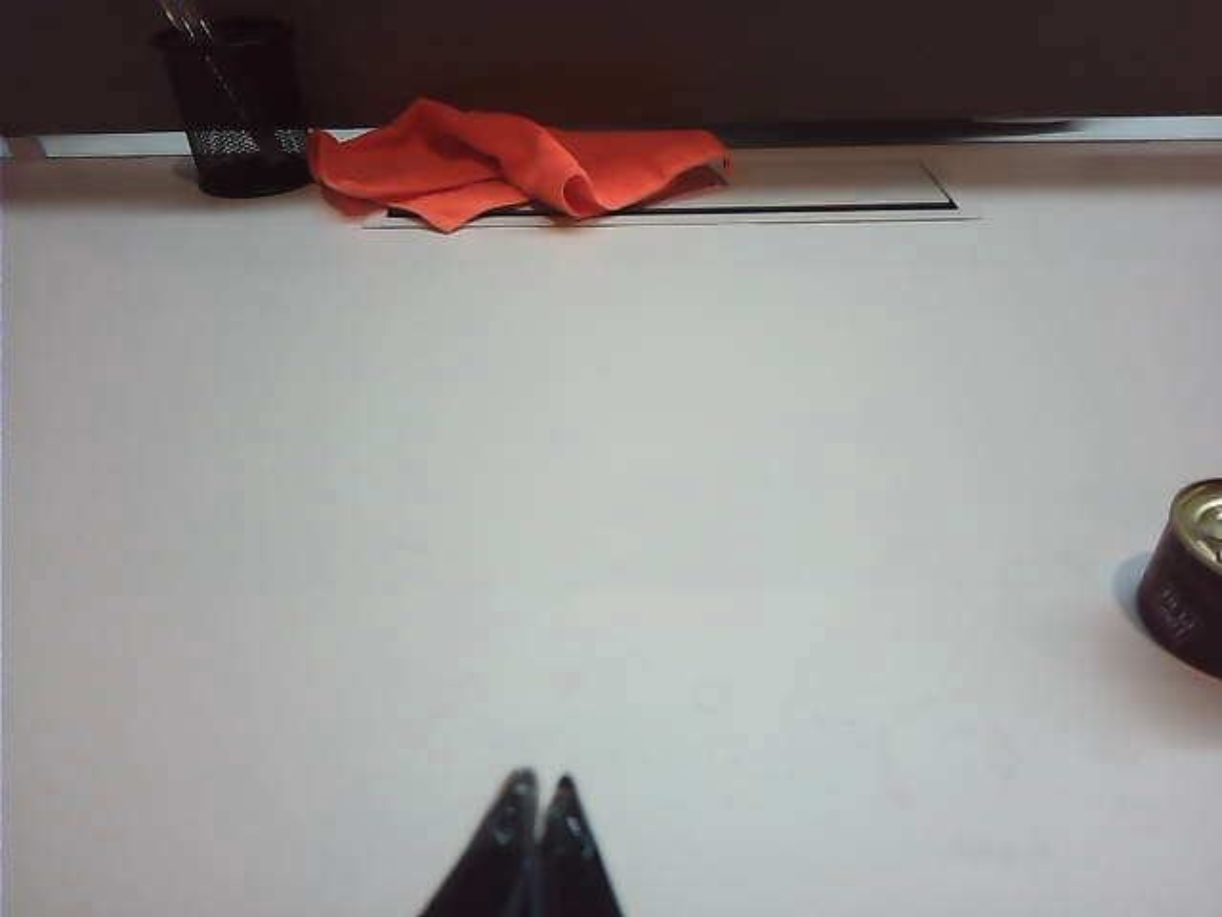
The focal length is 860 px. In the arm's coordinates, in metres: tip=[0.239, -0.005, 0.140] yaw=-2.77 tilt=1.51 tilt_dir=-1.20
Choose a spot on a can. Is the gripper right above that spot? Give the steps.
Can: at (1180, 583)
Spot straight below the gripper: below the image
Offset right in the image ≈ 0.170 m
Offset up in the image ≈ 0.141 m
Image right, in the arm's axes = (cos(yaw), sin(yaw)) = (cos(-2.77), sin(-2.77)) = (-0.932, -0.363)
Image up, in the arm's axes = (-sin(yaw), cos(yaw)) = (0.363, -0.932)
Move = offset right * image right + offset up * image up = 0.170 * (-0.932, -0.363) + 0.141 * (0.363, -0.932) = (-0.107, -0.193) m
New position = tip + move = (0.239, -0.005) + (-0.107, -0.193) = (0.132, -0.198) m
Distance to move = sqrt((-0.107)^2 + (-0.193)^2) = 0.221 m
Lined up (within 0.02 m)? 0.221 >= 0.02, so no
